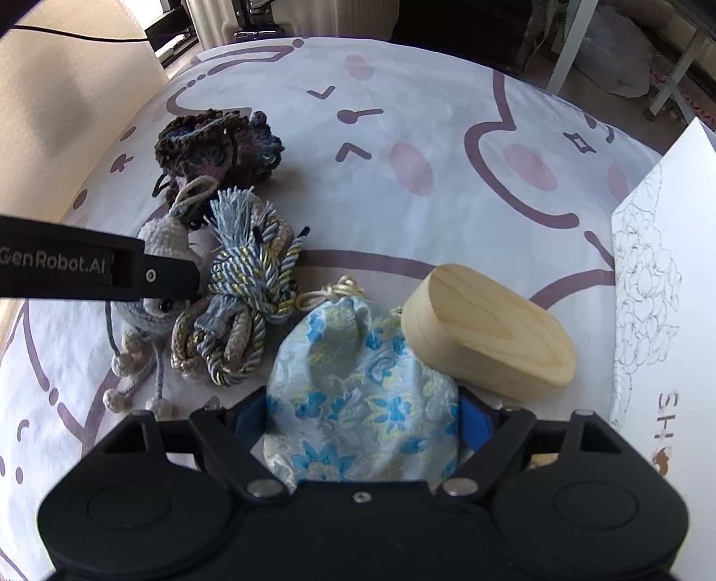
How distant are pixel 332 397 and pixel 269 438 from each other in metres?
0.029

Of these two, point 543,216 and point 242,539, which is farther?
point 543,216

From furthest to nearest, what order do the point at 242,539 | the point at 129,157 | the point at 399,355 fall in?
1. the point at 129,157
2. the point at 399,355
3. the point at 242,539

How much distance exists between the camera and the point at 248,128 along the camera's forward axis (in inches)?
6.76

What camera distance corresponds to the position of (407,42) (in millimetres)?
539

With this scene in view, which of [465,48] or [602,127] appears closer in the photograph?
[602,127]

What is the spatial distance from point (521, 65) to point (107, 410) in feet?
2.773

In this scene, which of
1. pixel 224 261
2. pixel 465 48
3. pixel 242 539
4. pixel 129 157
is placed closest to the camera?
pixel 242 539

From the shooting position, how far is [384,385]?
12.0 cm

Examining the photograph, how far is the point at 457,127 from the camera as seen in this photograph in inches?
8.95

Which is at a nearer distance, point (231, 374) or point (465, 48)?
point (231, 374)

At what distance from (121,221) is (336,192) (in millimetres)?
172

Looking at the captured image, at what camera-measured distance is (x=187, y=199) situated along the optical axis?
157 millimetres

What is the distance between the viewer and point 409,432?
111 mm

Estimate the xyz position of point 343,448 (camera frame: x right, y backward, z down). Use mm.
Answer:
(-8, -110, 49)

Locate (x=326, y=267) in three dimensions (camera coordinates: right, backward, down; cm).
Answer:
(-2.2, -18.3, -2.4)

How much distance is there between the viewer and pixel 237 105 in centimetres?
24.3

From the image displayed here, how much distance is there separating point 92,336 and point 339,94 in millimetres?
268

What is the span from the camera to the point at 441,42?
516 millimetres

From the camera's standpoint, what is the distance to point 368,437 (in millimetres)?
112

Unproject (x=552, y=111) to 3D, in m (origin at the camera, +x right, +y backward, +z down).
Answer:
(0.181, -0.242, -0.193)

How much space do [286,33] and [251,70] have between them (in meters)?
0.108

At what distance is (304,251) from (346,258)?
2.4cm
